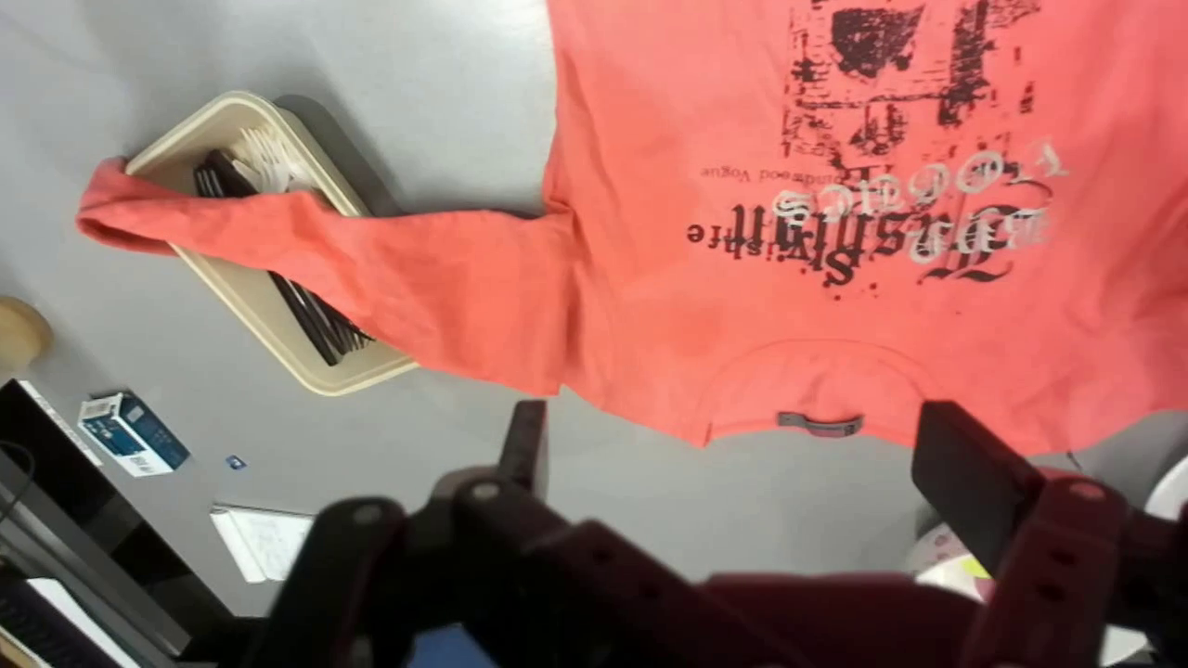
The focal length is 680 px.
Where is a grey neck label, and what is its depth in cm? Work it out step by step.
Pixel: (819, 428)
Opposite edges: (777, 423), (861, 428)
Apparent size = sqrt((861 - 777)**2 + (428 - 423)**2) = 84 px
True size ~ 6.4 cm
Distance = focal length * true size / apparent size = 680 * 6.4 / 84 = 51.8 cm
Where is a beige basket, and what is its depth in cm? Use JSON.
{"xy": [256, 301], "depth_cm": 54.5}
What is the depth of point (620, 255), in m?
0.481
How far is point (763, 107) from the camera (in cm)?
40.1
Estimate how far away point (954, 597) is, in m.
0.094
